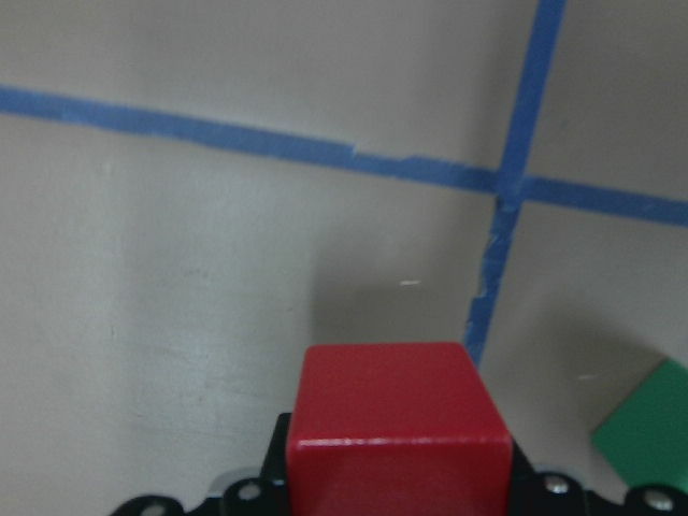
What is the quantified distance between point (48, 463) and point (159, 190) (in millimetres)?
139

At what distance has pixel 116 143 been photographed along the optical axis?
7.59 inches

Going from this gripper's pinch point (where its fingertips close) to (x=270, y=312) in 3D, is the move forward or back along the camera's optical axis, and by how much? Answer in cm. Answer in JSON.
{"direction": "forward", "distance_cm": 4.8}

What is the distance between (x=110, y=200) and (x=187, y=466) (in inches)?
4.82

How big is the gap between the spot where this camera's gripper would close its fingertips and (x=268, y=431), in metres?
0.08

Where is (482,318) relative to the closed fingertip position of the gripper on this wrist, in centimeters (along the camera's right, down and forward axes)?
(4.4, -3.3, 4.7)

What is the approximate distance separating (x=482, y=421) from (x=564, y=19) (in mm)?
149

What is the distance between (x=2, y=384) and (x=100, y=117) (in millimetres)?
126

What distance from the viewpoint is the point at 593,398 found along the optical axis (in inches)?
8.47

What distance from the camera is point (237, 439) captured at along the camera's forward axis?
222 mm

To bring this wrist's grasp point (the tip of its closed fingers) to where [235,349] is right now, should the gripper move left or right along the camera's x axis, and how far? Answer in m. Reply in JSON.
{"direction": "left", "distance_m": 0.060}

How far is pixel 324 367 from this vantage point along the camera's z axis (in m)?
0.14

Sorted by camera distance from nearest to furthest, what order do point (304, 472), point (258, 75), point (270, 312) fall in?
1. point (304, 472)
2. point (258, 75)
3. point (270, 312)

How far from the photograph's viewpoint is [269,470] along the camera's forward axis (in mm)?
113

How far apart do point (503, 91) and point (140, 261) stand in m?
0.16

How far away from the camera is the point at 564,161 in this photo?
0.19m

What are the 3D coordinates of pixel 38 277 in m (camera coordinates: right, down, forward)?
(-0.128, 0.007, 0.206)

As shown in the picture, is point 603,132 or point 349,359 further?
point 603,132

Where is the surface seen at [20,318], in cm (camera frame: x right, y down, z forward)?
(-13.8, 2.5, 21.0)

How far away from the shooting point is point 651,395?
0.666ft

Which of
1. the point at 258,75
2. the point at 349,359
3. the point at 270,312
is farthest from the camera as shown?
the point at 270,312

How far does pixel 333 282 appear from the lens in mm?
205

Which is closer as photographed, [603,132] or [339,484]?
[339,484]

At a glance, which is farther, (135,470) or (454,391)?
(135,470)

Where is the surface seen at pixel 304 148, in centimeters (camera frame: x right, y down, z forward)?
(-1.6, -4.3, 19.2)

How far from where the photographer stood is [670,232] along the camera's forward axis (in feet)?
0.65

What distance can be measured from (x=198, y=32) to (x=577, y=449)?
233 millimetres
